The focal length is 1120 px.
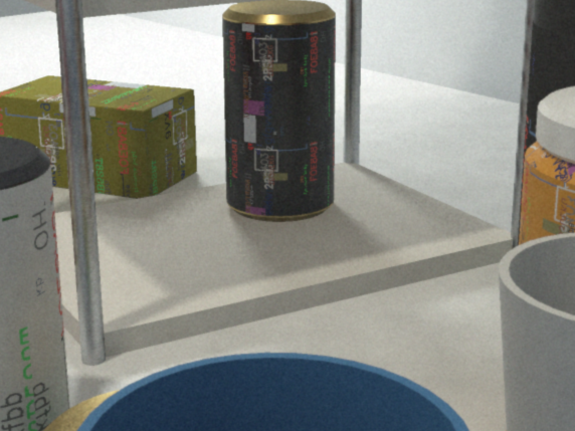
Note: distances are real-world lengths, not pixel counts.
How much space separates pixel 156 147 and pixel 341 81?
367 mm

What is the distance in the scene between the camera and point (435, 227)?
2.143 ft

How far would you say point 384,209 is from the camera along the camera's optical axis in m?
0.684

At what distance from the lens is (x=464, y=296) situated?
1.936ft

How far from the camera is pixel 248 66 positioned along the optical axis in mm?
633

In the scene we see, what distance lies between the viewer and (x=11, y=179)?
1.281 ft

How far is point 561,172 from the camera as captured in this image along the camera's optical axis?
15.04 inches

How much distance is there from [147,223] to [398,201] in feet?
0.514

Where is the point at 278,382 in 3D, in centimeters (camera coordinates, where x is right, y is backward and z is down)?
(-0.2, -28.7, 4.3)

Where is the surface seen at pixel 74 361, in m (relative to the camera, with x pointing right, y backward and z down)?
(-0.099, -0.521, 0.068)

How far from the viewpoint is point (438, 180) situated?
0.779 m

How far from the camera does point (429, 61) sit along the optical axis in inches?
41.52
